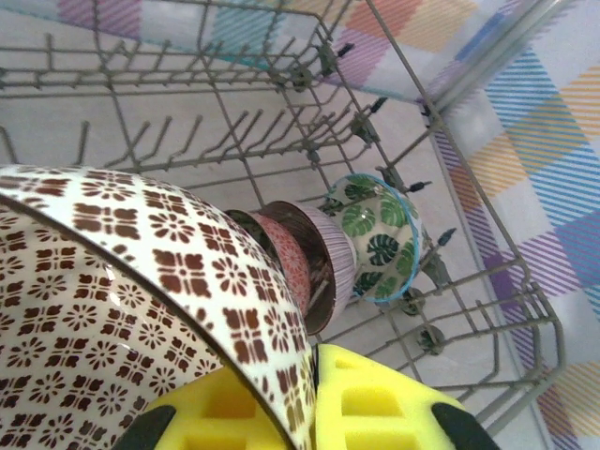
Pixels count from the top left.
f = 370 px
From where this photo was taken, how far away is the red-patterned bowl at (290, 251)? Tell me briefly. The camera is separated from the red-patterned bowl at (290, 251) by 26.5 cm.
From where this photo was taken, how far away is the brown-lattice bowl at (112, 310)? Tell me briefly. The camera is separated from the brown-lattice bowl at (112, 310) by 12.8 cm.
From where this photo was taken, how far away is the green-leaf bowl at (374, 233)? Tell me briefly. The camera is separated from the green-leaf bowl at (374, 233) by 39.6 cm.
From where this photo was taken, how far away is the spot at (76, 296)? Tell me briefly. The camera is separated from the spot at (76, 296) by 12.2 cm.
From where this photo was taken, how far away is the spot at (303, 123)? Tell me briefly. The camera is separated from the spot at (303, 123) by 47.6 cm.
